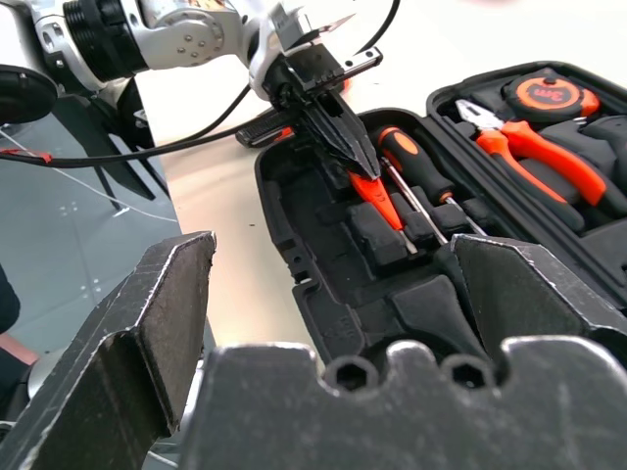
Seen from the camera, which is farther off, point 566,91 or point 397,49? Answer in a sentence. Point 397,49 is farther.
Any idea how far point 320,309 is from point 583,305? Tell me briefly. Best guess: 157 millimeters.
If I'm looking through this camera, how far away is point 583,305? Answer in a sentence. I'd estimate 60 millimeters.
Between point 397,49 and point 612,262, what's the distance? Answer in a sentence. They're about 335 millimeters apart.
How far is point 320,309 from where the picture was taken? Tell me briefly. About 210 millimeters.
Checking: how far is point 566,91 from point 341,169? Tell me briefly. Looks like 191 millimeters.
